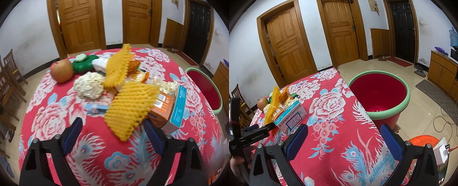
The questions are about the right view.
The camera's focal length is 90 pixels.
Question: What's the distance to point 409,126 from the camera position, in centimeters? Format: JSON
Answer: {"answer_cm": 63.0}

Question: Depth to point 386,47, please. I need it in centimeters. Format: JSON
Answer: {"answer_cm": 205.4}

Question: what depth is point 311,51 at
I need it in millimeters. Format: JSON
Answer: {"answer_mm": 1503}

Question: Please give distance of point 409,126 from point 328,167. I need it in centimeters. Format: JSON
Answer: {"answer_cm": 83.0}

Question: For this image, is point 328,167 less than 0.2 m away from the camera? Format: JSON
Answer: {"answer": true}

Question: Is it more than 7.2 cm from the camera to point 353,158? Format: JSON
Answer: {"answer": true}

